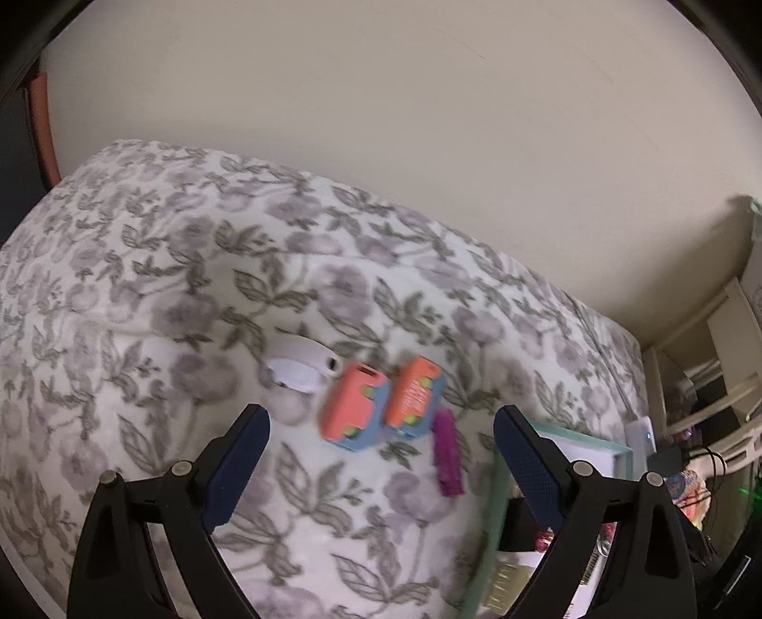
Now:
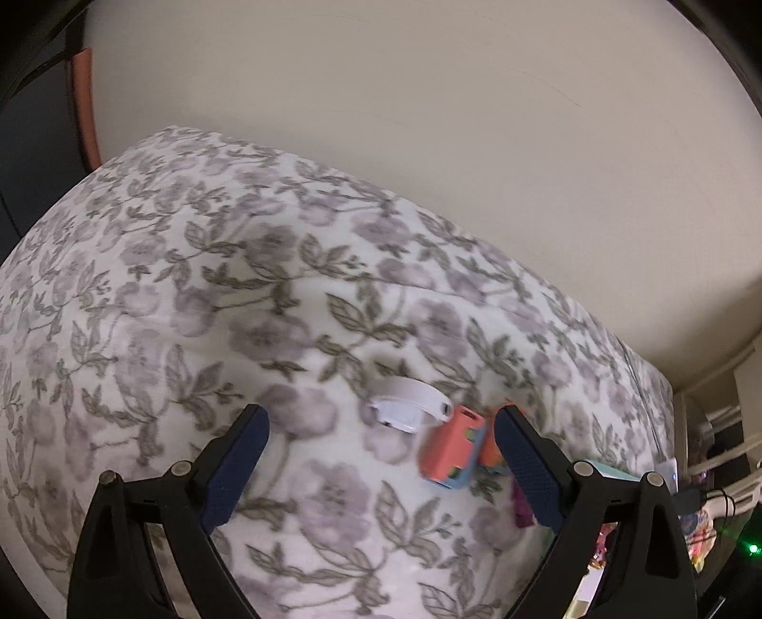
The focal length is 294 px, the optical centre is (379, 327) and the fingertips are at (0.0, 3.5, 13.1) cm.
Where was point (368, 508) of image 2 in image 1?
[269, 470]
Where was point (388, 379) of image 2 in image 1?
[279, 339]
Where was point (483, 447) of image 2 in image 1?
[389, 406]
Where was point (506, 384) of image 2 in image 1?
[419, 341]
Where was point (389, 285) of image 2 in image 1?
[292, 255]
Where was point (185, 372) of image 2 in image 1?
[115, 353]
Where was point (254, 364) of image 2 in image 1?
[169, 340]
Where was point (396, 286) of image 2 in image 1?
[298, 256]
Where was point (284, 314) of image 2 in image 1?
[196, 292]
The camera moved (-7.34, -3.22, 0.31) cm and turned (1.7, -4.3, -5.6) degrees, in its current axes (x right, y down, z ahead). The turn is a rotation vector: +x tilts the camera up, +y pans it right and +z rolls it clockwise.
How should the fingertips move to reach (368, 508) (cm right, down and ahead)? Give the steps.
Match in image 1: (269, 470)
Lens distortion: too large to triangulate
Depth ≈ 19.8 cm
Right of the camera ≈ -0.9 cm
Down from the camera ≈ 14.2 cm
From the fingertips = (right, down, depth) - fingertips = (-0.9, 14.2, 19.8) - (0.0, 3.5, 13.1) = (-0.9, 10.7, 6.7) cm
Between the fingers? no
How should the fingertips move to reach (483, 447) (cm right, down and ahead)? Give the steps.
Match in image 1: (389, 406)
Lens distortion: too large to triangulate
Depth ≈ 23.0 cm
Right of the camera ≈ 9.1 cm
Down from the camera ≈ 10.5 cm
From the fingertips = (right, down, depth) - fingertips = (9.1, 10.5, 23.0) - (0.0, 3.5, 13.1) = (9.1, 7.0, 9.9) cm
Between the fingers? no
